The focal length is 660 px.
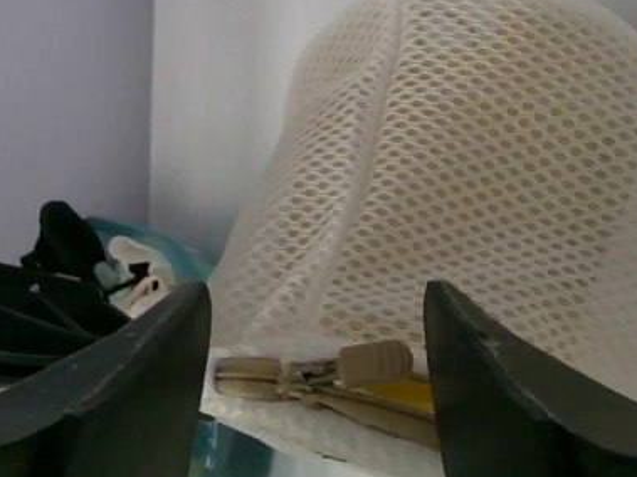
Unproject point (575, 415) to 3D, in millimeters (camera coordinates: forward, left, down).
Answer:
(76, -30, 20)

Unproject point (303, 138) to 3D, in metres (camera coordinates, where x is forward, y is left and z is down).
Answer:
(0.218, 0.005, -0.033)

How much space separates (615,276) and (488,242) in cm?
4.0

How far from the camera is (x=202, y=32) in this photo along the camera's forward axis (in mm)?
653

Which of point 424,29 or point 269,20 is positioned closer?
point 424,29

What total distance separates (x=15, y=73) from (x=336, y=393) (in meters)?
0.753

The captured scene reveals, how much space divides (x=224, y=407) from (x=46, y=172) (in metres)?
0.713

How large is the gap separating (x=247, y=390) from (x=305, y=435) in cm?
1.8

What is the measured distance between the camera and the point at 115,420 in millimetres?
84

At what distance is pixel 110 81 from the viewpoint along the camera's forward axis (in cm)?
83.4

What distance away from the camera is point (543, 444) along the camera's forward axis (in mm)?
73

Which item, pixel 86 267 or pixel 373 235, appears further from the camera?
pixel 86 267

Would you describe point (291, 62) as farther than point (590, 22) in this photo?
Yes

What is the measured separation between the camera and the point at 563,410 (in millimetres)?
78

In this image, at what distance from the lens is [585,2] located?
212 mm

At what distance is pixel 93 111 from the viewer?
32.49 inches

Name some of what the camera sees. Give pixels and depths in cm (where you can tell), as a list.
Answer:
- mesh (501, 163)
- yellow bra (410, 393): 16.1 cm

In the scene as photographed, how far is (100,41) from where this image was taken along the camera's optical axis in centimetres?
82.3
